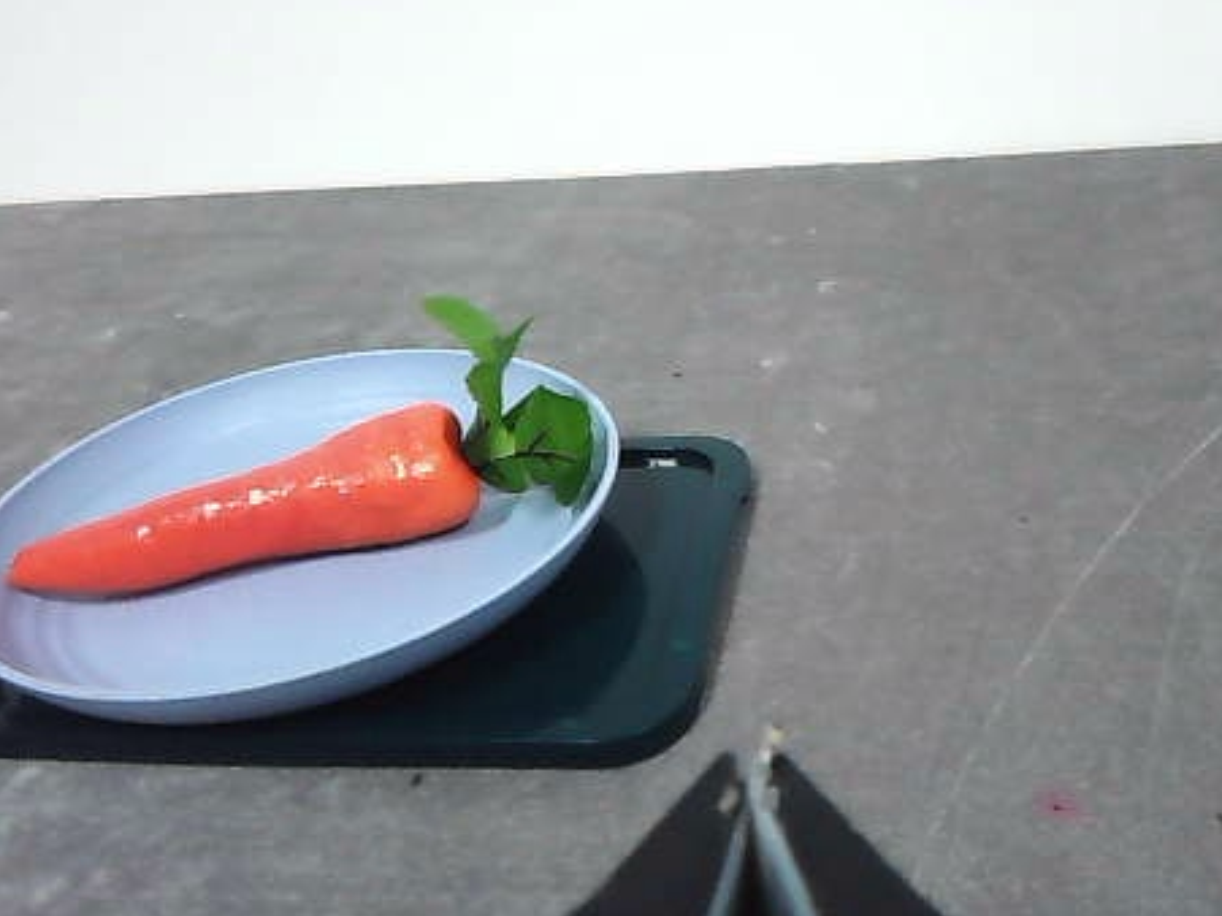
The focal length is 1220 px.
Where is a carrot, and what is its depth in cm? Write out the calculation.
Location: (383, 483)
Edges: (50, 593), (461, 456)
Size in pixels = √((461 - 50)² + (593 - 456)²) = 433 px
True size ≈ 12.9 cm
Depth = focal length · true size / size in pixels = 1220 · 12.9 / 433 = 36.3 cm
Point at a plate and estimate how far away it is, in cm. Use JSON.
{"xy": [280, 635], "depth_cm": 35.9}
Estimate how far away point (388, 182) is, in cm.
79.0
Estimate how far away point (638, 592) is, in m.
0.370
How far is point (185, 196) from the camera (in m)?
0.811
